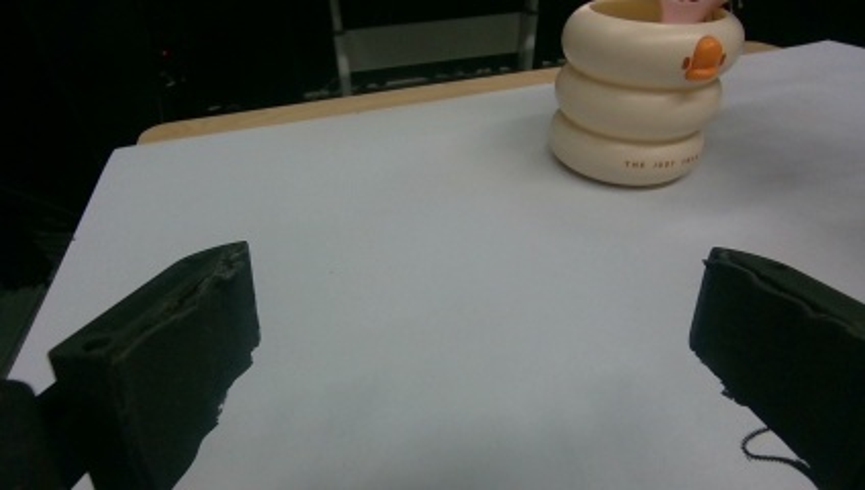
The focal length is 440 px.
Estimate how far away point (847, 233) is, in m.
0.25
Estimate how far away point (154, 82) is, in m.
1.22
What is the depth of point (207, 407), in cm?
7.0
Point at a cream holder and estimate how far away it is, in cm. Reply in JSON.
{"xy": [637, 84], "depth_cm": 24.9}
